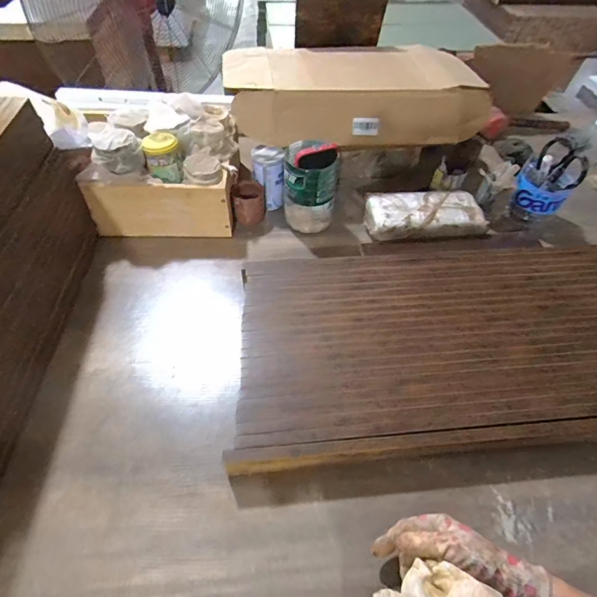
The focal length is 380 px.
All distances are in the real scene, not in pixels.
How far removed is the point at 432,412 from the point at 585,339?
0.305m

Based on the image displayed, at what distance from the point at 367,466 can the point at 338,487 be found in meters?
0.049

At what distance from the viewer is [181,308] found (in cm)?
66.3

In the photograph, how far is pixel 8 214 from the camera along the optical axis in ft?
1.732

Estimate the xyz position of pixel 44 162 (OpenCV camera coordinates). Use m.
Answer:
(-0.403, -0.215, 0.597)

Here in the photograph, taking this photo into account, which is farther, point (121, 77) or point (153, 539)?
point (121, 77)

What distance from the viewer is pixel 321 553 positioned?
0.460m

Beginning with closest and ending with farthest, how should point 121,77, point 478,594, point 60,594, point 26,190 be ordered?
point 478,594 < point 60,594 < point 26,190 < point 121,77

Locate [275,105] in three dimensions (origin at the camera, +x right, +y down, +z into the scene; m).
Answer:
(-0.046, -0.387, 0.753)

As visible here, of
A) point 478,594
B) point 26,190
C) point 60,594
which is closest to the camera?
point 478,594

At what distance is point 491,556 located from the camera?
0.384 metres

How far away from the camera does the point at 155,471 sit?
511mm

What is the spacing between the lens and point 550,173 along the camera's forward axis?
30.63 inches

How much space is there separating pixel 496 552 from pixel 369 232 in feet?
1.879

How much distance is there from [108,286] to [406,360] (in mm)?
558

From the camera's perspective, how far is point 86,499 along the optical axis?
48.2 cm

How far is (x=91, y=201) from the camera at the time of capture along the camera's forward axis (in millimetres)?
710

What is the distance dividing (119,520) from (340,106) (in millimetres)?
818

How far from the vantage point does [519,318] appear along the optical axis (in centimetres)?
61.3

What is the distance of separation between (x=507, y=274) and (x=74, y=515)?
29.77 inches

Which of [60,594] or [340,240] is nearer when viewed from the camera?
[60,594]

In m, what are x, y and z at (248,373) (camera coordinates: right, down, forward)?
(-0.071, 0.106, 0.536)

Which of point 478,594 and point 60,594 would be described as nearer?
point 478,594
